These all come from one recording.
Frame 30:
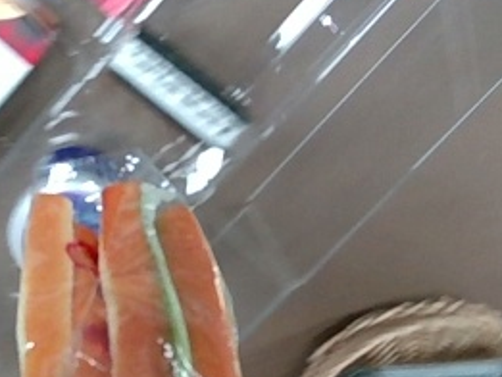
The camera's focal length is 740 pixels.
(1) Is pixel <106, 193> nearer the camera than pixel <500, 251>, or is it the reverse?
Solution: pixel <106, 193>
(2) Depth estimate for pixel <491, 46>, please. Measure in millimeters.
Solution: about 542 mm
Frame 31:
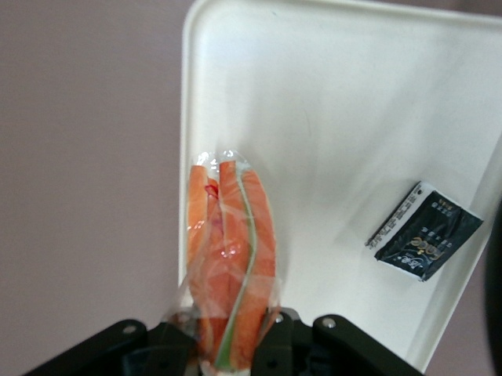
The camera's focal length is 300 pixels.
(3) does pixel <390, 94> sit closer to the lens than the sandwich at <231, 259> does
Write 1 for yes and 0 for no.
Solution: 0
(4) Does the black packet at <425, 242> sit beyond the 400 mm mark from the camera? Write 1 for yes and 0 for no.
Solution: 0
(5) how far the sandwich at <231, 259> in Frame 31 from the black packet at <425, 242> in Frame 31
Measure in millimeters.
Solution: about 181 mm
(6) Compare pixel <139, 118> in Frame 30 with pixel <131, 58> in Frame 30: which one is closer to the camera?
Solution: pixel <131, 58> in Frame 30
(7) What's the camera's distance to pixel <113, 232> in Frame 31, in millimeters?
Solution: about 271 mm
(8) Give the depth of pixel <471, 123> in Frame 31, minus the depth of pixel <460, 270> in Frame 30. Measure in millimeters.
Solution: -359 mm
